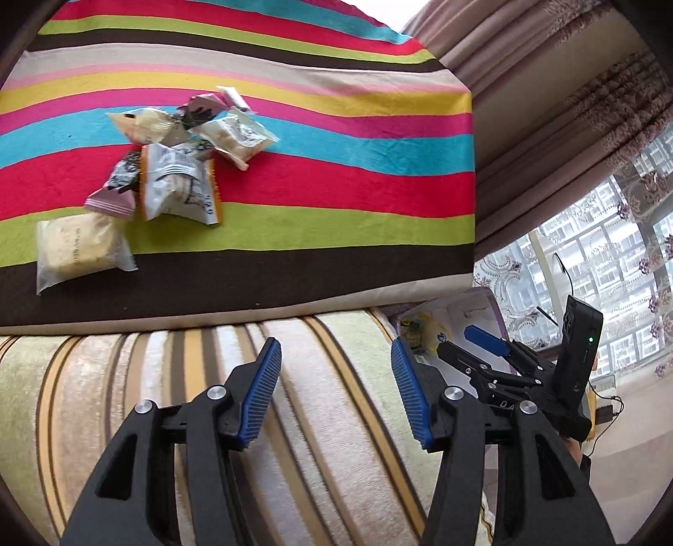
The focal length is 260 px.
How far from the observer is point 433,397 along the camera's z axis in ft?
0.251

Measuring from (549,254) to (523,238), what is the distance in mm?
516

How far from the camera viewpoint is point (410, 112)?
0.342 meters

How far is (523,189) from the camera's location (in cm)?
65.3

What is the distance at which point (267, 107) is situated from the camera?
0.261 meters

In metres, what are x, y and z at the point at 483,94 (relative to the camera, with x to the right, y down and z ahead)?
(0.361, -0.457, 0.442)

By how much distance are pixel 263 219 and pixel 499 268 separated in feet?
3.917

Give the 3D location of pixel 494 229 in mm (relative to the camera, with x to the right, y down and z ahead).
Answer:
(541, -173, 766)

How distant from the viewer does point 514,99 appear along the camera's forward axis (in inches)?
18.12

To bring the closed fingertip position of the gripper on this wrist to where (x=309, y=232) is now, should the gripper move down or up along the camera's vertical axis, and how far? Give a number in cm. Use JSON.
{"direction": "up", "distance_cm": 7.6}

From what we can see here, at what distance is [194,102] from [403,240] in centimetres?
25.8

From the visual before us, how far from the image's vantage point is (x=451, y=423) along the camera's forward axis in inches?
2.56

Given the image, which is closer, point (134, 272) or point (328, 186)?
point (134, 272)

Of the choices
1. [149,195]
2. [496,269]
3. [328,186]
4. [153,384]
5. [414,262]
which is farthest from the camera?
[496,269]

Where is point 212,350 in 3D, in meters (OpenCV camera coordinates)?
(-0.071, 0.040, 0.131)

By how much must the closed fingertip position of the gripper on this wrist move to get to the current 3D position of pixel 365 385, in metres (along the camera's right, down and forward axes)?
(0.017, 0.030, 0.017)

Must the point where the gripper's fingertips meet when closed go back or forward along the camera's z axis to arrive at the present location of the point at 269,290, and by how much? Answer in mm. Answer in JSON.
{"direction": "forward", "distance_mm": 53}

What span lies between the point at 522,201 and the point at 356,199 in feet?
2.304

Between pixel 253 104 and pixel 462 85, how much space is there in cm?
36.7

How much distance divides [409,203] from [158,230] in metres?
0.302

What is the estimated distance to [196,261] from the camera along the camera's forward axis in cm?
16.0

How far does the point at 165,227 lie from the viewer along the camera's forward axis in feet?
0.505

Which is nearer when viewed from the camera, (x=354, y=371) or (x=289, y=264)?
(x=354, y=371)

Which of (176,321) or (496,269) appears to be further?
(496,269)

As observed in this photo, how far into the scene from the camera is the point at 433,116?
0.343m

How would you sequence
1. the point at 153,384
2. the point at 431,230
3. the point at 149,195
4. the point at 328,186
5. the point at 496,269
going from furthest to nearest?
1. the point at 496,269
2. the point at 431,230
3. the point at 328,186
4. the point at 149,195
5. the point at 153,384

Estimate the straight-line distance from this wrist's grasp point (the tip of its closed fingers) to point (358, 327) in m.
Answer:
0.072
